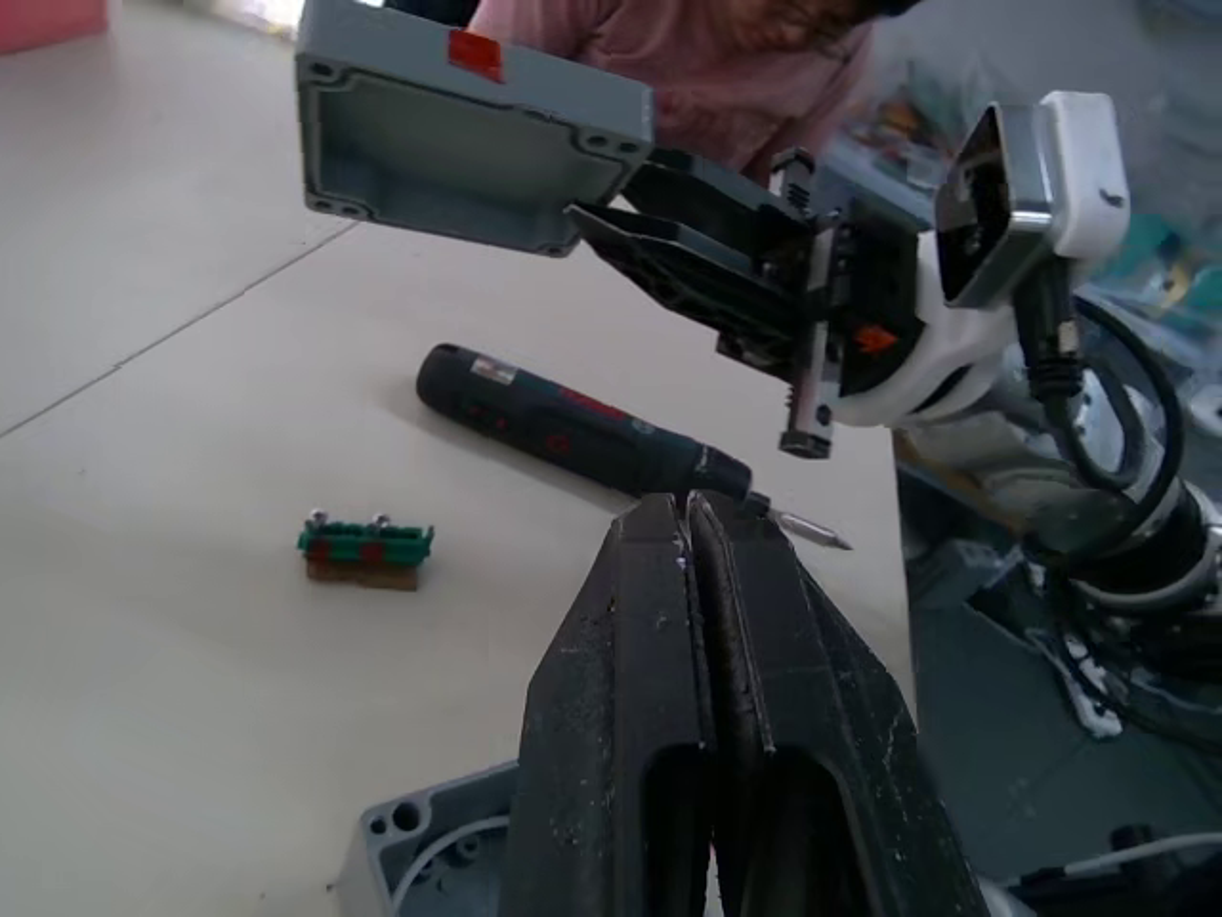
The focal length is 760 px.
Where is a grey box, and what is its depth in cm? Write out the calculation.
Location: (417, 142)
Endpoints: (299, 97), (630, 173)
Size in pixels = sqrt((630 - 299)^2 + (173 - 97)^2) = 340 px
Physical size: about 7.7 cm
Distance from the camera = focal length * physical size / size in pixels = 760 * 7.7 / 340 = 17.2 cm
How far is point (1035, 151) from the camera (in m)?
0.182
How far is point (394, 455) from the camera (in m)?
0.334
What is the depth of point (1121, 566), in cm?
30.6
